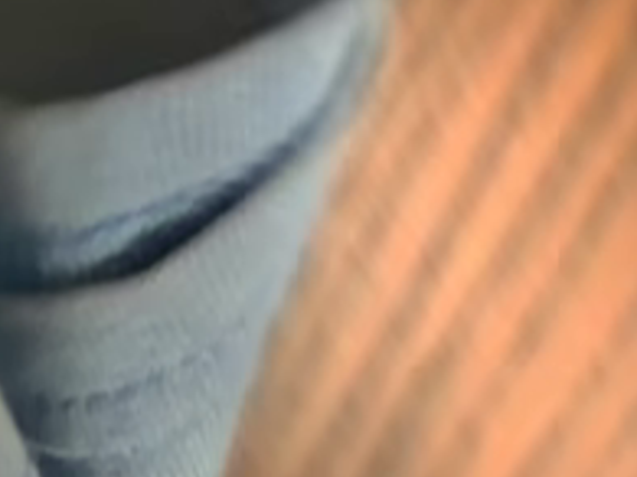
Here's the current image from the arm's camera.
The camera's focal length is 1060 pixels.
Q1. Tell me the distance from the camera to the spot at pixel x=129, y=462. In mm, please.
A1. Close to 98 mm.

Q2. Going by depth from the camera, is the spot at pixel x=308, y=442 the nearer one relative to the spot at pixel x=86, y=213? Reply YES or NO.
A2. NO

Q3. Report the depth difference of the spot at pixel x=439, y=393 with respect to the spot at pixel x=1, y=367. In mm, please.
A3. It's 26 mm deeper.

Q4. Can you tell how far the spot at pixel x=191, y=462 is from the camera? In mm, please.
A4. 103 mm from the camera.

Q5. What's the camera's distance to the spot at pixel x=632, y=31? In mm, please.
A5. Somewhere near 109 mm.

Q6. In the actual world, the spot at pixel x=1, y=367 is how far from the spot at pixel x=308, y=442? In mm, please.
A6. ~35 mm

Q7. Next, the distance between the spot at pixel x=632, y=31 and the spot at pixel x=191, y=462. In mm, please.
A7. Looks like 59 mm.

